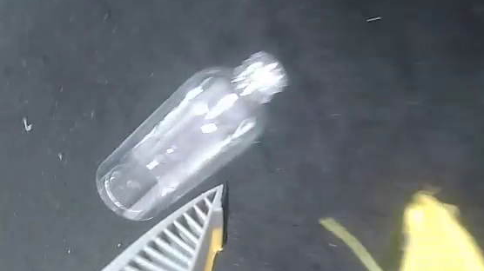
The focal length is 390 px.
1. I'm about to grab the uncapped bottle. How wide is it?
Maybe 0.05 metres.
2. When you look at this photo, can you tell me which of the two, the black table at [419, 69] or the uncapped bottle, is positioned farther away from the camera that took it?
The uncapped bottle, by depth.
